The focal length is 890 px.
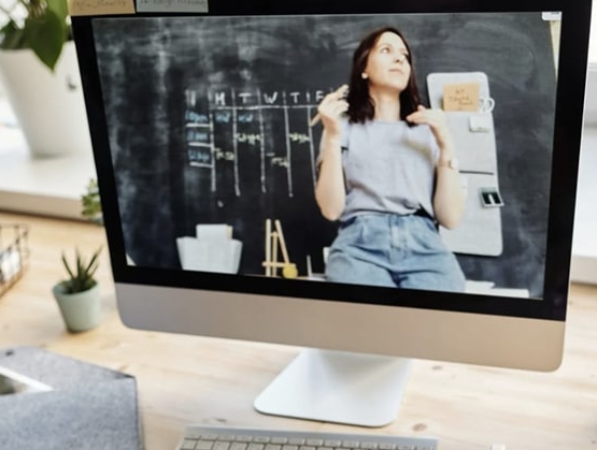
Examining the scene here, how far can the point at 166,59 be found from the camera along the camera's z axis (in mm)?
965

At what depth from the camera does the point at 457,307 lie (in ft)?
3.06

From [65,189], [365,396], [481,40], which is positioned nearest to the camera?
[481,40]

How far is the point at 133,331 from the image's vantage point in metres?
1.23

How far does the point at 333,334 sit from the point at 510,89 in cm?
33

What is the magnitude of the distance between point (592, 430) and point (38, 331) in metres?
0.74

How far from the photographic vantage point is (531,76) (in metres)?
0.84

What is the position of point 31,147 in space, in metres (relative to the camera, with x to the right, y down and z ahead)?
(-0.54, -0.16, 1.81)

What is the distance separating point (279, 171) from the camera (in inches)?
37.8

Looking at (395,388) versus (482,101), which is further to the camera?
(395,388)

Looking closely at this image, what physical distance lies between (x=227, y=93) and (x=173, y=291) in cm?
25

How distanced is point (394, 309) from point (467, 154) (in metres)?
0.19

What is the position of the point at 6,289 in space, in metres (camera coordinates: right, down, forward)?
(-0.45, 0.10, 1.38)

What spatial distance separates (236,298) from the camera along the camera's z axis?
102 centimetres

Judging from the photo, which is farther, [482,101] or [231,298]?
[231,298]

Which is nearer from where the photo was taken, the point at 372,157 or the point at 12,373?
the point at 372,157

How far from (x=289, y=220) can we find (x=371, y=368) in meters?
0.23

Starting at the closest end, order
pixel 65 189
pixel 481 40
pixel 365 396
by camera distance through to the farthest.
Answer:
pixel 481 40
pixel 365 396
pixel 65 189

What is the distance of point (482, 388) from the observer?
1048 mm

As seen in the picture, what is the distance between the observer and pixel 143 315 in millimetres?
1076

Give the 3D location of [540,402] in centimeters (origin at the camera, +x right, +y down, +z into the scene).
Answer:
(27, 20, 101)

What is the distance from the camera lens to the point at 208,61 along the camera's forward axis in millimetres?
950

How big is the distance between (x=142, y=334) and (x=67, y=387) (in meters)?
0.15
